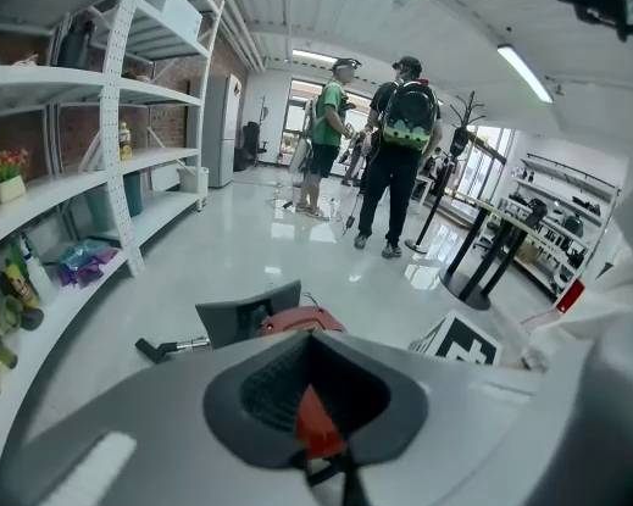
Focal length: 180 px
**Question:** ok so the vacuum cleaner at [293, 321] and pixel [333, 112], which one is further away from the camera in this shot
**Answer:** Pixel [333, 112].

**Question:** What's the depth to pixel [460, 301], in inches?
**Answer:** 47.9in.

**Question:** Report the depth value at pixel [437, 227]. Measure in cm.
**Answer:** 288.1cm.

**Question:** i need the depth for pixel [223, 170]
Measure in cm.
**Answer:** 213.2cm.

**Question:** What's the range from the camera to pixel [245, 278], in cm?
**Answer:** 99.3cm.

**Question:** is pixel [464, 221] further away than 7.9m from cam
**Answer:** No.

